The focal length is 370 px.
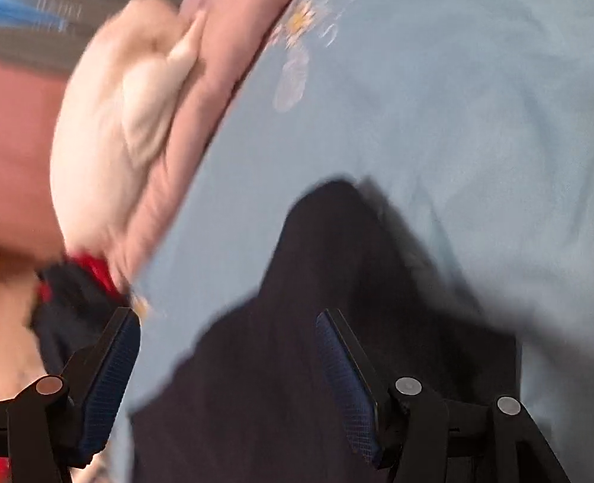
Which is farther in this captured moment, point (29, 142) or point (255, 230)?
point (29, 142)

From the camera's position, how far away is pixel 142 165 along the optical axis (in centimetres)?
49.8

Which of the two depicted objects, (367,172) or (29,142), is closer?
(367,172)

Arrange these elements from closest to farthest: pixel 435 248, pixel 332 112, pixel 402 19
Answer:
pixel 435 248 → pixel 402 19 → pixel 332 112

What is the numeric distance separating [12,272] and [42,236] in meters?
0.340

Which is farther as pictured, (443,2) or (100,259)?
(100,259)

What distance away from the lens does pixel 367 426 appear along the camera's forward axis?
7.5 centimetres

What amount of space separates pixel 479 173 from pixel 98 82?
48.1 cm

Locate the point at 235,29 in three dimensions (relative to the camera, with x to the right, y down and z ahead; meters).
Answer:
(-0.064, -0.252, 0.379)

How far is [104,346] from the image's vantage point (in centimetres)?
8.5

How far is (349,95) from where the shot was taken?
242 mm

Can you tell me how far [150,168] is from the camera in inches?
20.42

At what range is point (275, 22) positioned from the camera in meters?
0.375

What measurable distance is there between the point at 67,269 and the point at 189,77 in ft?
1.594

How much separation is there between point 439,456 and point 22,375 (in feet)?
4.823

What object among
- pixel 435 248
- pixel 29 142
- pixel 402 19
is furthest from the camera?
pixel 29 142

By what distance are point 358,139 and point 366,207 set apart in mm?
63

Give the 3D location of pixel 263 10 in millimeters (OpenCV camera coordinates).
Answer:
(-28, -264, 359)

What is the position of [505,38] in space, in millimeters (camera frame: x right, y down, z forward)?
(107, -94, 137)

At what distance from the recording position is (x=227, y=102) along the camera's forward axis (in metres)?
0.450

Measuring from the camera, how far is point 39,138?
100.3cm

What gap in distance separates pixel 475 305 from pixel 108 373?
137 mm

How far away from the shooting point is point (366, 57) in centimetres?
23.1
